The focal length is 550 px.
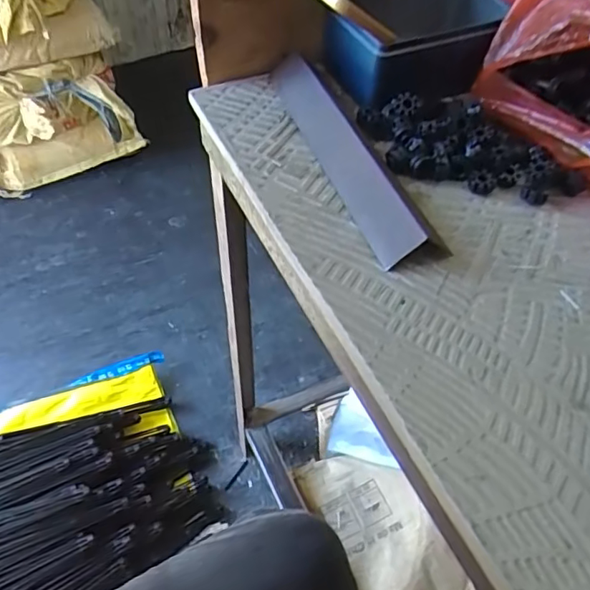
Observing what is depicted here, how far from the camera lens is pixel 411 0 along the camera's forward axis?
519mm

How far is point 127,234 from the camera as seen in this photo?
1.515 meters

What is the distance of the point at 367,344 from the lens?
328 millimetres

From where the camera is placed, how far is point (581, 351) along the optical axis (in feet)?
1.100

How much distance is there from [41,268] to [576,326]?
52.97 inches

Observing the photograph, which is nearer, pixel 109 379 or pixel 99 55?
pixel 109 379

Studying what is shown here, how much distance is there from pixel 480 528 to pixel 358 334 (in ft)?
0.400

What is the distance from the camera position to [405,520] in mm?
916

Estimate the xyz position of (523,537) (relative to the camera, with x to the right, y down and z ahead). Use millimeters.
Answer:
(109, 116, 265)

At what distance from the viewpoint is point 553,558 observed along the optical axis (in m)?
0.259

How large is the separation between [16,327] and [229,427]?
594 millimetres

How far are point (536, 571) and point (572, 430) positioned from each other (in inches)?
3.19

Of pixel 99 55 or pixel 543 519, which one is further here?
pixel 99 55

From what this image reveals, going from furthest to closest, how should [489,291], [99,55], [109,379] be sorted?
[99,55], [109,379], [489,291]

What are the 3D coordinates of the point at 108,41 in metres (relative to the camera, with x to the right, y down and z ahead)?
(-0.486, -0.661, 1.437)

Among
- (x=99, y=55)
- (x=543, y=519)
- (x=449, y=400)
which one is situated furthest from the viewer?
(x=99, y=55)

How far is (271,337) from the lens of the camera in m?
1.317

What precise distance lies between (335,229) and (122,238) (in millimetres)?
1240

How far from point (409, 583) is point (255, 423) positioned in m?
0.363

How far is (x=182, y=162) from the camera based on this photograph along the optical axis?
167.8cm

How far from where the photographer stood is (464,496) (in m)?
0.275

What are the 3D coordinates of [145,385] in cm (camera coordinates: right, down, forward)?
(-31.5, 19.1, 116.3)

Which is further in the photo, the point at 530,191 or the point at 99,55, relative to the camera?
the point at 99,55
